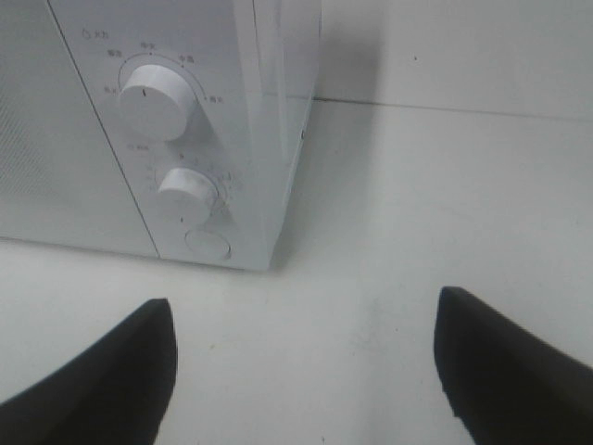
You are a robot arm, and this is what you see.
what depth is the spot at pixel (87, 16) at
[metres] 0.219
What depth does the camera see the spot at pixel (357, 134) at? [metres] 0.494
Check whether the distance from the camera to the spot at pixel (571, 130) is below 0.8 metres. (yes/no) yes
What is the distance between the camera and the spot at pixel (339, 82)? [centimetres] 54.6
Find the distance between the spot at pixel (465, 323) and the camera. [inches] 4.2
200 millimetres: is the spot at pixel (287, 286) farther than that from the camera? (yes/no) yes
